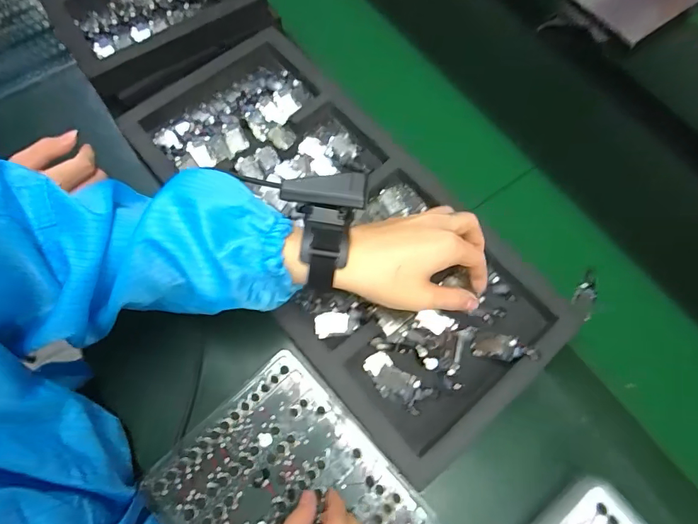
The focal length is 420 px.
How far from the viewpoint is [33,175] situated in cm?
30.3

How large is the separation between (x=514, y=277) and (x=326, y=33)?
53.2 centimetres

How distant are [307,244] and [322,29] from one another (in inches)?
21.40

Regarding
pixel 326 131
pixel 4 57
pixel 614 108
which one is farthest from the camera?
pixel 614 108

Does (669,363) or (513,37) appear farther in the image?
(513,37)

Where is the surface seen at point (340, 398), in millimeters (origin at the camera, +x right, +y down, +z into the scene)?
(-8, 127, 387)

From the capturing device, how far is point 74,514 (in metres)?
0.26

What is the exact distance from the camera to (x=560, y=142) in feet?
2.21

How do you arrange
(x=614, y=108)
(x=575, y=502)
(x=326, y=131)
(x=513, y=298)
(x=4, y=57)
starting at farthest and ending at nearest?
(x=614, y=108) → (x=4, y=57) → (x=326, y=131) → (x=513, y=298) → (x=575, y=502)

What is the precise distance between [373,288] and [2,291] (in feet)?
0.85

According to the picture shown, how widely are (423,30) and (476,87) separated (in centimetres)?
13.5

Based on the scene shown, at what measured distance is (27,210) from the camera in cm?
29.7

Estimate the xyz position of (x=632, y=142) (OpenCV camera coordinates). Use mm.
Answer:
(417, -177, 613)

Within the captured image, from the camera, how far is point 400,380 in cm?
38.0

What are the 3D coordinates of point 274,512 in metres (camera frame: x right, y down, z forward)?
(-0.064, 0.215, 0.357)

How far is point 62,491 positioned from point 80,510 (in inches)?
0.77

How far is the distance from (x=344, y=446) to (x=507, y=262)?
0.773 ft

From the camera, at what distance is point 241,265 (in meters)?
0.29

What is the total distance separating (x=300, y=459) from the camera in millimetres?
373

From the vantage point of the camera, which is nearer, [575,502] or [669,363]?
[575,502]

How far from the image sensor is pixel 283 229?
31.5 cm

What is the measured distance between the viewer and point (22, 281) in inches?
11.55

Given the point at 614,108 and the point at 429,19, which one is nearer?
the point at 614,108
